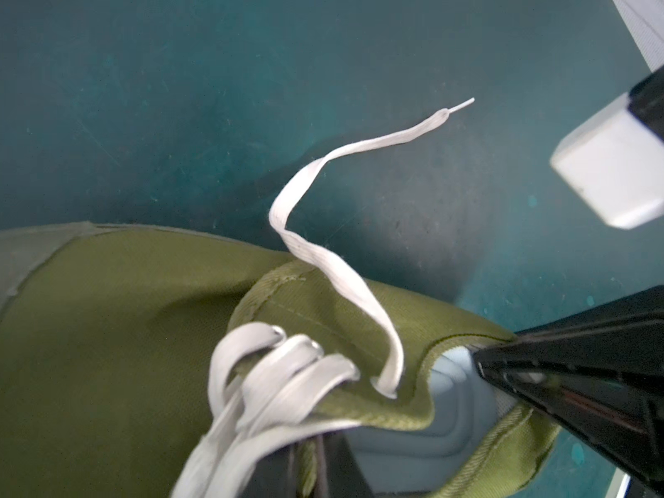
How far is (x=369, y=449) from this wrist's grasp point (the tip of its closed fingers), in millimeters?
53

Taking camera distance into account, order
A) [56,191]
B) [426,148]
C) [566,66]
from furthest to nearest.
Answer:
[566,66], [426,148], [56,191]

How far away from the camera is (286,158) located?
0.142 metres

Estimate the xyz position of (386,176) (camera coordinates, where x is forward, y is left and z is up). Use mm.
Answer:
(167, -31, 40)

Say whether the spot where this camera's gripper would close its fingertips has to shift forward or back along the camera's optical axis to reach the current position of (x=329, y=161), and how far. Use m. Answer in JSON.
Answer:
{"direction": "forward", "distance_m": 0.056}

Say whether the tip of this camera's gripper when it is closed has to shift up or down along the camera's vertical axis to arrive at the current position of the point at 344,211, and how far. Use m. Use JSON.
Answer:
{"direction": "up", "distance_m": 0.068}

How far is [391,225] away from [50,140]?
16.5 cm

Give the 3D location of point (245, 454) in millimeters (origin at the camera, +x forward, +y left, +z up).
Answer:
(64, 20, -44)

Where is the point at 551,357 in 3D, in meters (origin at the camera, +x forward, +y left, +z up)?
(0.128, -0.091, -0.043)

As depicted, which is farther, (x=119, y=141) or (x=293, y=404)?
(x=119, y=141)

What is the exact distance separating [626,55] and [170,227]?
0.410 metres

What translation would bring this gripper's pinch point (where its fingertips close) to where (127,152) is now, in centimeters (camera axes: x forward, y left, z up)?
(1.6, 8.0, 8.8)

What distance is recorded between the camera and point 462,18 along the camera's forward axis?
0.195 metres

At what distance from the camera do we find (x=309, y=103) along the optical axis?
14.8cm

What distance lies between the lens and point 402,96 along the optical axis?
173 millimetres

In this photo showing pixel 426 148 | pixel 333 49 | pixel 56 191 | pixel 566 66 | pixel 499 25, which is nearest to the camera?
pixel 56 191

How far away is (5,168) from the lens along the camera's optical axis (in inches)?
3.74

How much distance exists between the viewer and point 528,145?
22.1 cm

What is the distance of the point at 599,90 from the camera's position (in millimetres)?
262

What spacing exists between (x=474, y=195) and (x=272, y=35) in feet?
0.507

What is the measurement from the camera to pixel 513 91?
0.215 metres

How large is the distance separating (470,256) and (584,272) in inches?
4.96

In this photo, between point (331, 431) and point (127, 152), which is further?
point (127, 152)

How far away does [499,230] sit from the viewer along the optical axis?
0.207 m

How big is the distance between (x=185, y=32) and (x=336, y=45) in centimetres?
7.9

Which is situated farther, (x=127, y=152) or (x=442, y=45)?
(x=442, y=45)

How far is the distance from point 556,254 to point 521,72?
13.2cm
